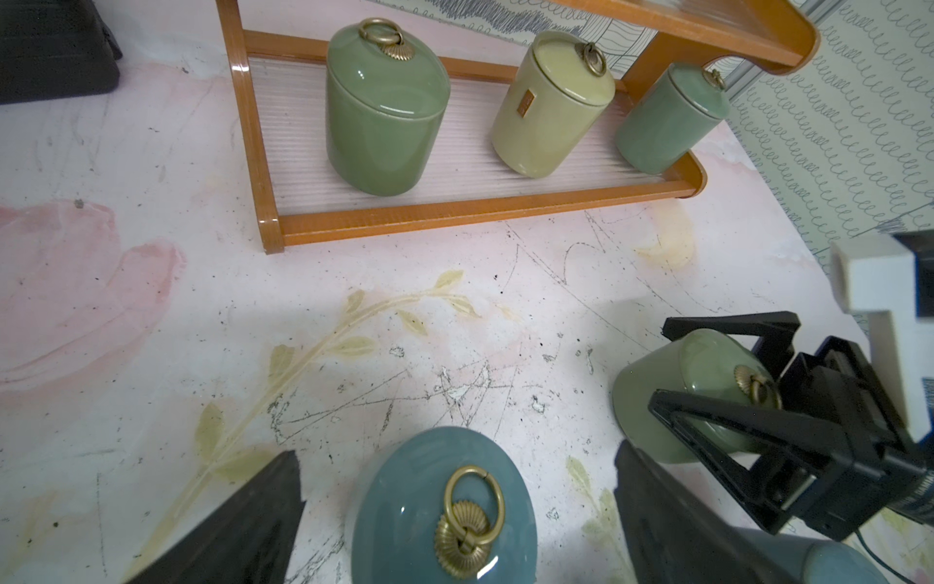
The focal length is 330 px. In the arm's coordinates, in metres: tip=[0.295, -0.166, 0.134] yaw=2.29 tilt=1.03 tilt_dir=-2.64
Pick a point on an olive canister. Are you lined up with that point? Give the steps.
Olive canister: pixel (387, 76)
Spot straight below the gripper: (429, 473)
Gap right in the picture ~ -0.039 m
Gap up in the picture ~ 0.183 m
Picture right, in the arm's axes = (cos(yaw), sin(yaw)) = (cos(2.29), sin(2.29)) = (-0.659, 0.752)
Picture up, in the arm's axes = (-sin(yaw), cos(yaw)) = (-0.752, -0.659)
Move = gap right * picture right + gap up * picture up = -0.039 * (-0.659, 0.752) + 0.183 * (-0.752, -0.659) = (-0.112, -0.150) m
New position = tip + move = (0.295, -0.166) + (-0.112, -0.150) = (0.183, -0.316) m
Distance to move = sqrt((-0.112)**2 + (-0.150)**2) = 0.187 m
Lined up (within 0.02 m)? 0.187 >= 0.02, so no
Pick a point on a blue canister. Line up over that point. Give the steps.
Blue canister: pixel (439, 516)
Spot straight below the gripper: (429, 473)
Gap right in the picture ~ 0.004 m
Gap up in the picture ~ -0.013 m
Picture right, in the arm's axes = (cos(yaw), sin(yaw)) = (cos(2.29), sin(2.29)) = (-0.659, 0.752)
Picture up, in the arm's axes = (-sin(yaw), cos(yaw)) = (-0.752, -0.659)
Move = gap right * picture right + gap up * picture up = 0.004 * (-0.659, 0.752) + (-0.013) * (-0.752, -0.659) = (0.007, 0.012) m
New position = tip + move = (0.295, -0.166) + (0.007, 0.012) = (0.302, -0.154) m
Distance to move = sqrt(0.007**2 + 0.012**2) = 0.014 m
Lined up before the move (within 0.02 m)? 0.014 < 0.02, so yes
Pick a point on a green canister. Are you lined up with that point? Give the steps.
Green canister: pixel (686, 104)
Spot straight below the gripper: (429, 473)
Gap right in the picture ~ 0.249 m
Gap up in the picture ~ 0.308 m
Picture right, in the arm's axes = (cos(yaw), sin(yaw)) = (cos(2.29), sin(2.29)) = (-0.659, 0.752)
Picture up, in the arm's axes = (-sin(yaw), cos(yaw)) = (-0.752, -0.659)
Move = gap right * picture right + gap up * picture up = 0.249 * (-0.659, 0.752) + 0.308 * (-0.752, -0.659) = (-0.396, -0.016) m
New position = tip + move = (0.295, -0.166) + (-0.396, -0.016) = (-0.101, -0.182) m
Distance to move = sqrt((-0.396)**2 + (-0.016)**2) = 0.396 m
Lined up (within 0.02 m)? 0.396 >= 0.02, so no
